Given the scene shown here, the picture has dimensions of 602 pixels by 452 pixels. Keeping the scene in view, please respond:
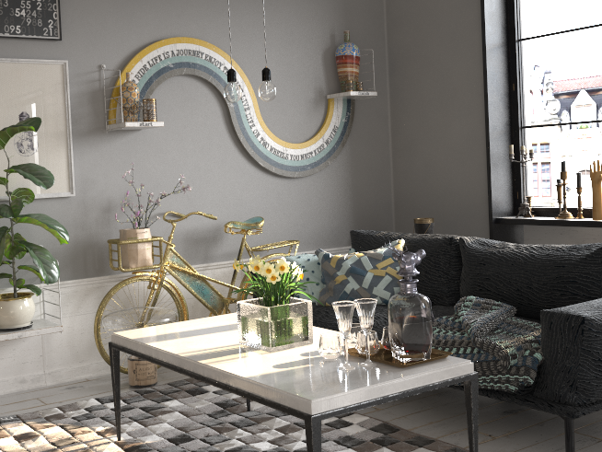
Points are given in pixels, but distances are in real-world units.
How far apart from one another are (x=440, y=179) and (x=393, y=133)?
0.58 metres

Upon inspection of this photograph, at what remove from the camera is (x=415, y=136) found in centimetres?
610

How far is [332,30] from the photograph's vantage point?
5.94m

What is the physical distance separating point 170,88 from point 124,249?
43.5 inches

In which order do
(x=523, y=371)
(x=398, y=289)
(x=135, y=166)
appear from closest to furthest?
(x=523, y=371) < (x=398, y=289) < (x=135, y=166)

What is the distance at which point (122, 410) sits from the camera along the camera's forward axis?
4.11 meters

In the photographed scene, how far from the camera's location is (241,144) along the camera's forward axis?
5450 mm

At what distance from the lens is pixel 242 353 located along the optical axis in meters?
3.09

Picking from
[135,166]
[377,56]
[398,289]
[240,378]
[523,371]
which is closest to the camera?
[240,378]

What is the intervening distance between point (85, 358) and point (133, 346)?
1.59 meters

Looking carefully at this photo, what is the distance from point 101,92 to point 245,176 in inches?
45.6

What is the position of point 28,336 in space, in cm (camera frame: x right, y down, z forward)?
(-147, 60, 433)

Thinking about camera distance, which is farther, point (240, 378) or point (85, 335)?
point (85, 335)

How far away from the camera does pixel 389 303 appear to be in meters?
2.90

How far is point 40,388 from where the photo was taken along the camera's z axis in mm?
4625

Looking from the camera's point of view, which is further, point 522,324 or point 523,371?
point 522,324

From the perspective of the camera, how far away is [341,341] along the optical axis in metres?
3.24

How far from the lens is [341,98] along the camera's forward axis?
5956 millimetres

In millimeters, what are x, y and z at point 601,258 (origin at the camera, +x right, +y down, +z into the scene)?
(1365, 144, 3815)

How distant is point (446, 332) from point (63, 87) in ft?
8.49

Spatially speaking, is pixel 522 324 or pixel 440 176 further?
pixel 440 176

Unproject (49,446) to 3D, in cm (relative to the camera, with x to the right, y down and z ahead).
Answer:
(-111, 98, 358)

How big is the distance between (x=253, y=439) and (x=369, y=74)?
338cm
